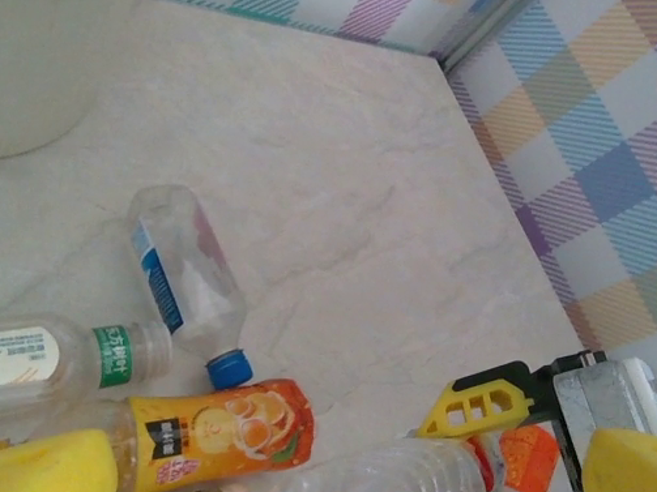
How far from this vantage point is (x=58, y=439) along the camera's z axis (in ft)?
0.278

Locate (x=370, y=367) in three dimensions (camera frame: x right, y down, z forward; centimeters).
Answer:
(4.1, 11.7, 49.1)

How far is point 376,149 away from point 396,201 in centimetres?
7.7

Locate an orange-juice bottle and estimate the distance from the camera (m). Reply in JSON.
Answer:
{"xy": [214, 436], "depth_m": 0.323}

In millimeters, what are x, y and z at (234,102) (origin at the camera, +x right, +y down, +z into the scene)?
(-101, -154, 559)

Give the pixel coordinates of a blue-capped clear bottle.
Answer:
(190, 281)

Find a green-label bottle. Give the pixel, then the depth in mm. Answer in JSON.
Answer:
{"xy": [52, 359], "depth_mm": 297}

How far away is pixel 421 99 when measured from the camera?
77.9cm

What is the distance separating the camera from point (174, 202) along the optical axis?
39.9 centimetres

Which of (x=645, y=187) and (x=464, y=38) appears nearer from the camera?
(x=645, y=187)

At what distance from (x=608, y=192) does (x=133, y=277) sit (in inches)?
26.18

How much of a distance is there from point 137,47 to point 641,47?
64.8 cm

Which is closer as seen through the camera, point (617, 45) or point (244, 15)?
point (244, 15)

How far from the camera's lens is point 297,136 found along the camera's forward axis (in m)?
0.588

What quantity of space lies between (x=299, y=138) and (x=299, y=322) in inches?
8.87

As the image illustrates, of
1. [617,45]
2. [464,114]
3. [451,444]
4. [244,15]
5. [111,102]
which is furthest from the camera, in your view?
[464,114]

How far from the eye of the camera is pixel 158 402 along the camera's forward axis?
12.69 inches

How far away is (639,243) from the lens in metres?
0.714

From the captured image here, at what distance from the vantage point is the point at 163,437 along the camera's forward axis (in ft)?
1.001

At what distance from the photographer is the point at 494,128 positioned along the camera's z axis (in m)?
0.878
